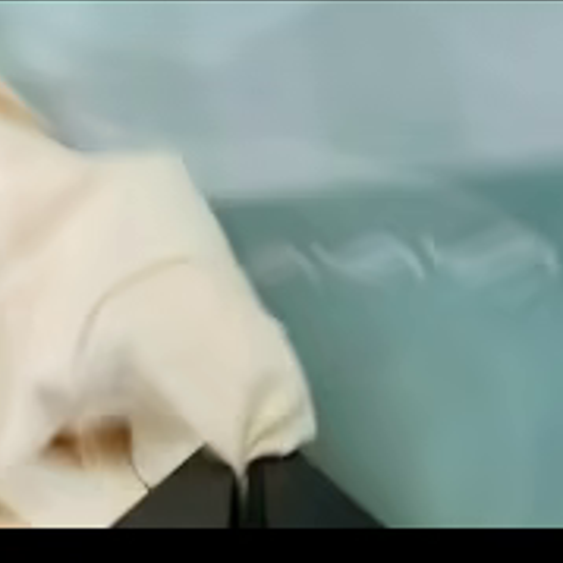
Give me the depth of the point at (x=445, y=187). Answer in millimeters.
roughly 196 millimeters
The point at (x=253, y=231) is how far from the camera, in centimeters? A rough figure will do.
roughly 23 centimeters
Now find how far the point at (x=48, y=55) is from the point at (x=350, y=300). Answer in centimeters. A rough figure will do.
roughly 14 centimeters
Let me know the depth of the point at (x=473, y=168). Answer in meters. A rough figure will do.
roughly 0.19 meters
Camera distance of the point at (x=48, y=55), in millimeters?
roughly 260 millimeters
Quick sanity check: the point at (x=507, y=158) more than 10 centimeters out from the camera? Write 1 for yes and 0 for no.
1
